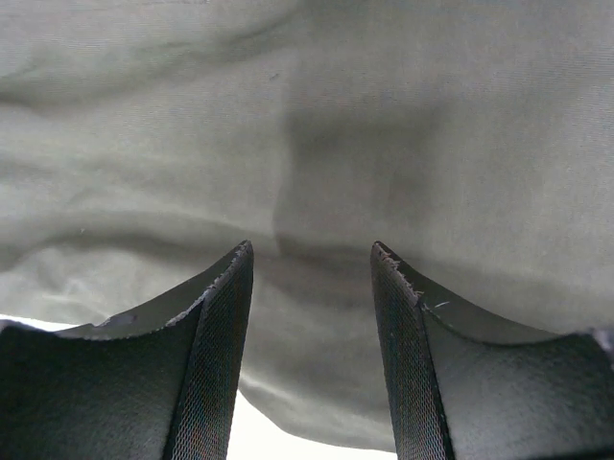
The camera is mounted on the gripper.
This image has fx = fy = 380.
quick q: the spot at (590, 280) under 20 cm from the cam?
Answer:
Yes.
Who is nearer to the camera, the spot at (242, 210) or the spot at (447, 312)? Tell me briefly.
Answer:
Closer: the spot at (447, 312)
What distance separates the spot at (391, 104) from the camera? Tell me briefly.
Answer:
About 16.4 cm from the camera.
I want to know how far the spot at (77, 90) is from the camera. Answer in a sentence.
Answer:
I'd estimate 19.1 cm.
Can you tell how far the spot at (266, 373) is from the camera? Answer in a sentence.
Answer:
The spot at (266, 373) sits about 18.8 cm away.
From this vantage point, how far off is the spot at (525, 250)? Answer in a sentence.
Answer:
The spot at (525, 250) sits about 15.9 cm away.
